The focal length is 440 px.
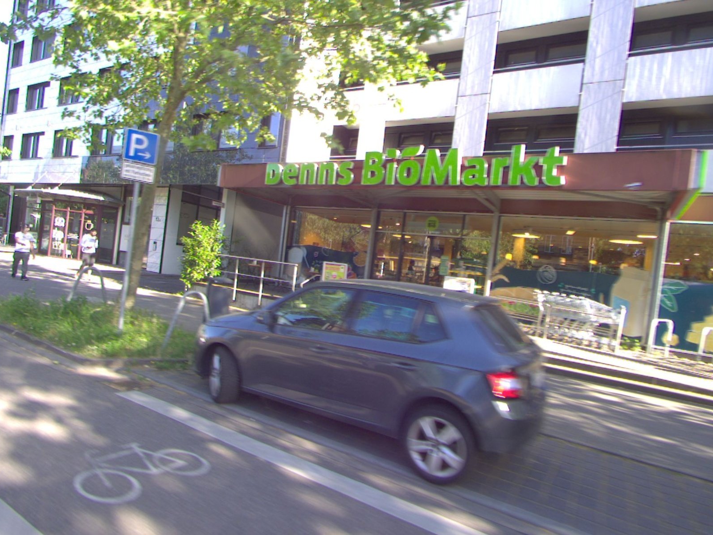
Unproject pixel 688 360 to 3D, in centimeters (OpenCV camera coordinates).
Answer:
(784, 211, 1056)

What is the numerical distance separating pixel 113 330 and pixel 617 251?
1825 centimetres

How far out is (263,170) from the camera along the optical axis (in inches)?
511

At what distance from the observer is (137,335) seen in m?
6.57

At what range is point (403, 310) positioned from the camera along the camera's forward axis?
380 cm

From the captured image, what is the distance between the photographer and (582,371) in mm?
8559

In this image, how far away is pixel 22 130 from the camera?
91.9ft

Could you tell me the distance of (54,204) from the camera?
23.5 meters

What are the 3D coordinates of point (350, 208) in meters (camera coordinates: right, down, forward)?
(-0.22, -1.99, 15.56)

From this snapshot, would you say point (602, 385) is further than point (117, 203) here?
No

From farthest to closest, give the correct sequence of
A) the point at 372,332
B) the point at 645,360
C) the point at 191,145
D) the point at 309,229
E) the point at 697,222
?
1. the point at 309,229
2. the point at 697,222
3. the point at 645,360
4. the point at 191,145
5. the point at 372,332

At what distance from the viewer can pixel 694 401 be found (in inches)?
291

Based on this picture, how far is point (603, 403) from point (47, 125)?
31613mm

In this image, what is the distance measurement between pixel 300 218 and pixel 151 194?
34.4ft

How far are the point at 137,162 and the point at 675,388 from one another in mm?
9474

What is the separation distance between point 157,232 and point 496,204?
57.0ft

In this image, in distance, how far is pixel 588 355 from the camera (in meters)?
9.31

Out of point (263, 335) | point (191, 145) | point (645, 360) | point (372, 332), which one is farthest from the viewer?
point (645, 360)

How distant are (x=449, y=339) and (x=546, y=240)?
50.3 feet

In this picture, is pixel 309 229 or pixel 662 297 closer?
pixel 662 297

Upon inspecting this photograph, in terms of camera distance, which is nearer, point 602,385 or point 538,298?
point 602,385

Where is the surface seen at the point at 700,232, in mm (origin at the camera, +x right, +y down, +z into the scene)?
(9065, -883, 11881)

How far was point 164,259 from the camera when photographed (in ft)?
72.0
